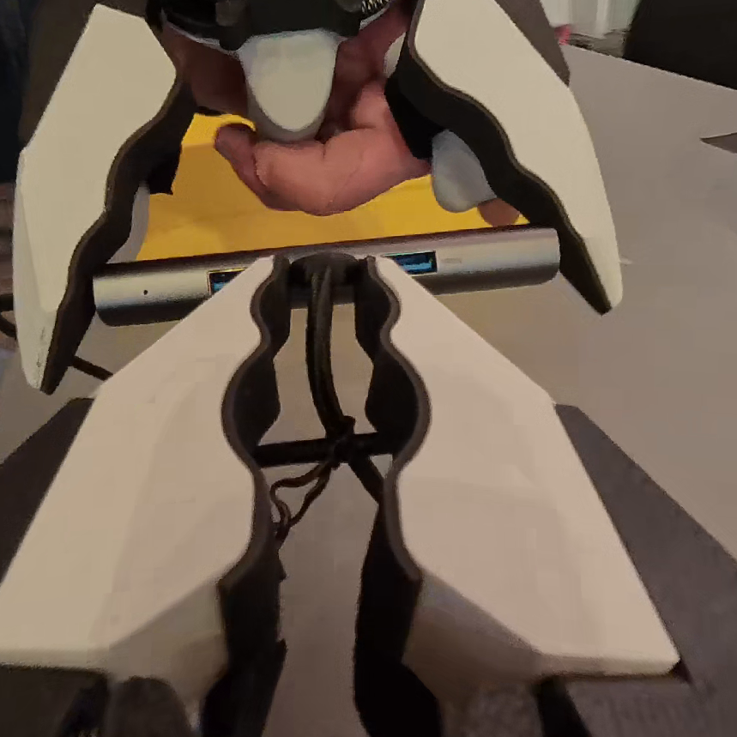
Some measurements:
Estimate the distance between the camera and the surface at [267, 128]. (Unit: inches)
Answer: Somewhere near 8.1 inches.
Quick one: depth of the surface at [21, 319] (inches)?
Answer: The surface at [21, 319] sits about 6.1 inches away.
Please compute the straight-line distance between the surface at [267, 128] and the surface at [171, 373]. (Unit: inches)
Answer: 5.2 inches or so.
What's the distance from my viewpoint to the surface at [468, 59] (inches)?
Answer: I'd say 6.7 inches.
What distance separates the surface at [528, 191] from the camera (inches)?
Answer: It's 6.8 inches away.
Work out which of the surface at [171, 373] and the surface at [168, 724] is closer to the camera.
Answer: The surface at [168, 724] is closer to the camera.
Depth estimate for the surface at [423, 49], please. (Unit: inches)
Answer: Looks like 6.6 inches.
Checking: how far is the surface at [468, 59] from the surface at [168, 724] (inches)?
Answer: Around 6.3 inches, point to point.
